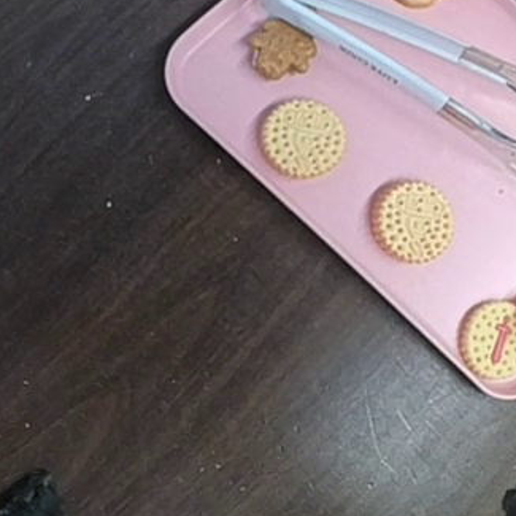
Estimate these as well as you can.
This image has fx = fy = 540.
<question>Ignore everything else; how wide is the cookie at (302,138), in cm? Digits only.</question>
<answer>5.0</answer>
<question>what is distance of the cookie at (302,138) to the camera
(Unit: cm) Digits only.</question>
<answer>30.0</answer>
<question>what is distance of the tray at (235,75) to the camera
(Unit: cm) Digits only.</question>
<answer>31.1</answer>
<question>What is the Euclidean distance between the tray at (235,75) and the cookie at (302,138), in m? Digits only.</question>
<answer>0.058</answer>
